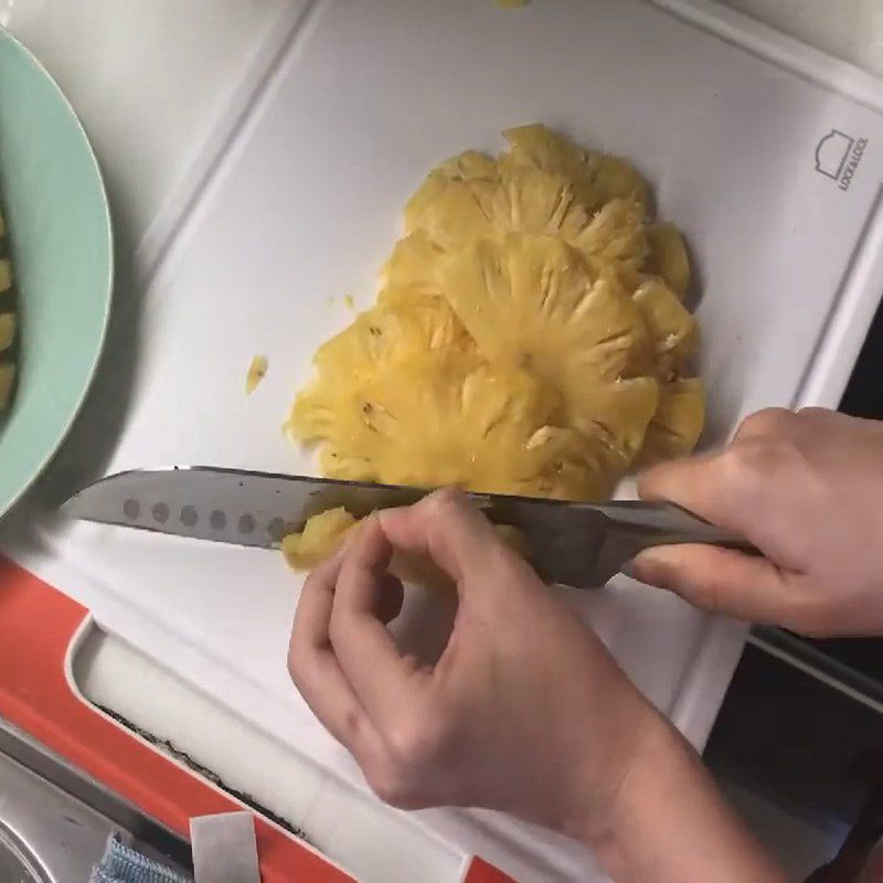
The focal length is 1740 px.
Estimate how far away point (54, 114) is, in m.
0.733
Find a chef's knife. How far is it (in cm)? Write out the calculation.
Position in the image: (299, 499)
Endpoints: (78, 493), (752, 549)
Size in pixels = √((752 − 78)² + (549 − 493)²) = 676 px
True size ≈ 26.0 cm
Distance from the camera = focal length × true size / size in pixels = 1740 × 26.0 / 676 = 66.9 cm
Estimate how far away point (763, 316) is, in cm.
74.2
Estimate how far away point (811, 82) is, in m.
0.780
